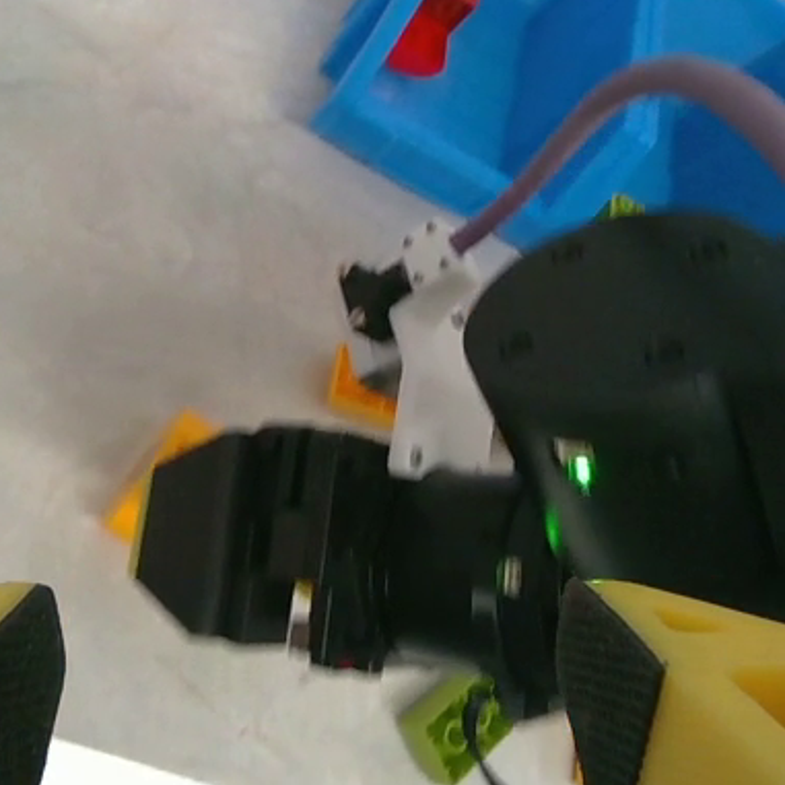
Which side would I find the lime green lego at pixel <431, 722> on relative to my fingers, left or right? right
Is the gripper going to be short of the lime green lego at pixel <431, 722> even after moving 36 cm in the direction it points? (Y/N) N
